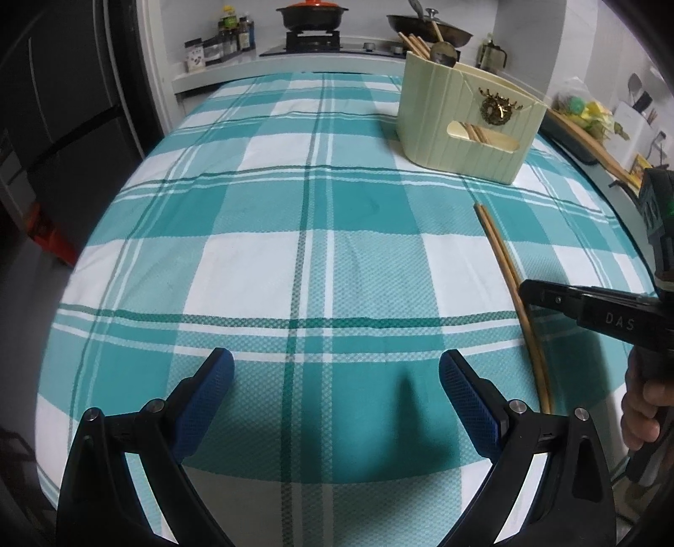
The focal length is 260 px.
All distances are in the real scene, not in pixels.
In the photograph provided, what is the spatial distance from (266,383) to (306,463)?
0.051 metres

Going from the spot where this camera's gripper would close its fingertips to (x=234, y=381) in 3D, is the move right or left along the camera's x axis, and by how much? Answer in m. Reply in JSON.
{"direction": "left", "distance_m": 0.058}

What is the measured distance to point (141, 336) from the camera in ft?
0.473

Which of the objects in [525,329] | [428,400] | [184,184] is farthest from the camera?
[184,184]

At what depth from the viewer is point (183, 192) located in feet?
0.760

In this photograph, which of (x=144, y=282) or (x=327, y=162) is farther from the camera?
(x=327, y=162)

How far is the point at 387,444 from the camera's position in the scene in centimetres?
11.7

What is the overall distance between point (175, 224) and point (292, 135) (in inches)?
7.40

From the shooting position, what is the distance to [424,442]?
0.117 metres

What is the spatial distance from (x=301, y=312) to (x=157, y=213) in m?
0.190

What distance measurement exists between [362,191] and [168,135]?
36.4cm

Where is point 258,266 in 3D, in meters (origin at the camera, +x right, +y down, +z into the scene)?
(-0.054, -0.009, 0.181)

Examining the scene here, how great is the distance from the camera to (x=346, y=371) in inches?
5.57

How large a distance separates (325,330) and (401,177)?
0.180 m

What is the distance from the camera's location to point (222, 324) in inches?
6.09

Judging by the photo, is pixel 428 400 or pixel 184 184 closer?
pixel 428 400

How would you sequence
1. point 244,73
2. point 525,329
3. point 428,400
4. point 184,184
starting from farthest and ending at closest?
point 244,73
point 184,184
point 525,329
point 428,400

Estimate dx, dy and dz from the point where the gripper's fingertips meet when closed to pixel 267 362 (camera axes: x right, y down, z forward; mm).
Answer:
(-39, 14, 12)

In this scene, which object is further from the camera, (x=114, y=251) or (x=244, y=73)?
(x=244, y=73)

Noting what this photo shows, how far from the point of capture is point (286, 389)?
134 millimetres

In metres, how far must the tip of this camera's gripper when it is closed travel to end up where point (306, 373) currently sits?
0.026

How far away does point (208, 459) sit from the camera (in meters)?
0.106

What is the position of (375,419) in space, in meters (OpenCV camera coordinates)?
(0.022, 0.077, 0.126)

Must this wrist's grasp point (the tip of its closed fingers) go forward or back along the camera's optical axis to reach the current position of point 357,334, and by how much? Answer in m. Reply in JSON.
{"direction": "forward", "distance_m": 0.024}

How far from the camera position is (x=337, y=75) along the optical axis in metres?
0.515

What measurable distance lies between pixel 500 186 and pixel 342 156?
0.647ft

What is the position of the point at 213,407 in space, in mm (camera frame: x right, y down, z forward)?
(-50, 52, 88)
